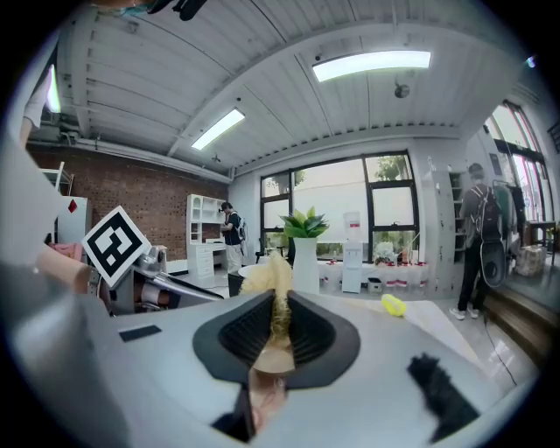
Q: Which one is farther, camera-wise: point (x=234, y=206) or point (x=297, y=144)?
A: point (x=234, y=206)
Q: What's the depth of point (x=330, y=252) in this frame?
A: 2.66 m
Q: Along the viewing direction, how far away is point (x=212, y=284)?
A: 2.43 m
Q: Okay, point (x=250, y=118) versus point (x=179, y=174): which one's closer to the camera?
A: point (x=250, y=118)
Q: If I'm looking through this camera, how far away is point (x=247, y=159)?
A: 3.21 m
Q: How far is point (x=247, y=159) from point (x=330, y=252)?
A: 3.06 m
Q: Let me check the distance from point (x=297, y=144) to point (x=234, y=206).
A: 2.40 m
